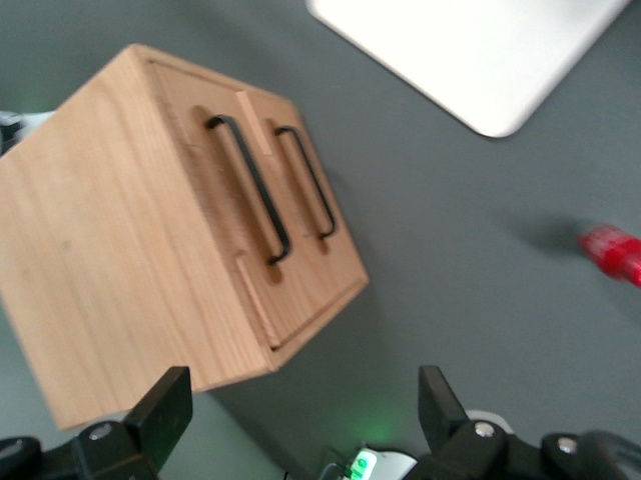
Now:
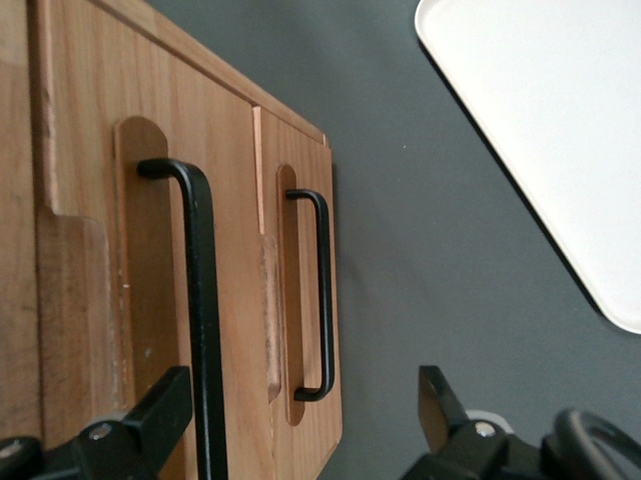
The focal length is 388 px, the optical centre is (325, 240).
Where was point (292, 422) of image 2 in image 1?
[323, 253]
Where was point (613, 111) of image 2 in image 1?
[445, 13]
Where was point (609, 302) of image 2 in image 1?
[485, 126]
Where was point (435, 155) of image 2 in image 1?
[357, 82]
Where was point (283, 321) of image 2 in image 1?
[298, 199]
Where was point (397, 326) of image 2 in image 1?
[375, 196]
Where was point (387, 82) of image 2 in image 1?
[312, 50]
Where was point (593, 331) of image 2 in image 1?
[483, 147]
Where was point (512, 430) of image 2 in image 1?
[463, 227]
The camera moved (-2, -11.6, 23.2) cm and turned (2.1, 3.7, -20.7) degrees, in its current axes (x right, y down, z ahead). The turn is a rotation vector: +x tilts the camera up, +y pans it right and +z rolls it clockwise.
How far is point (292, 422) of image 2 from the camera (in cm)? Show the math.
Same point in image 1: (323, 253)
Lens distortion: small
With the camera's turn undone = (323, 253) rotated by (-2.1, -3.7, 20.7) degrees = (291, 261)
Shift in y = 261 - 422 = -161 px
Pixels from centre = 261 - 240 = 21 px
Depth = (focal length × move down - pixels from centre × move ahead) / shift = (388 × (-11.6) - 21 × 23.2) / (-161) = (-4500.8 - 487.2) / (-161) = -4988 / (-161) = 31.0 cm
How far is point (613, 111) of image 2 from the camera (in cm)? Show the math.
Same point in image 1: (445, 13)
Lens distortion: small
With the camera's turn undone = (445, 13) rotated by (-2.1, -3.7, 20.7) degrees = (483, 86)
Shift in x = 483 - 613 = -130 px
Pixels from centre = 483 - 325 = 158 px
Depth = (focal length × move right - pixels from centre × move ahead) / shift = (388 × (-2) - 158 × 23.2) / (-130) = (-776 - 3665.6) / (-130) = -4441.6 / (-130) = 34.2 cm
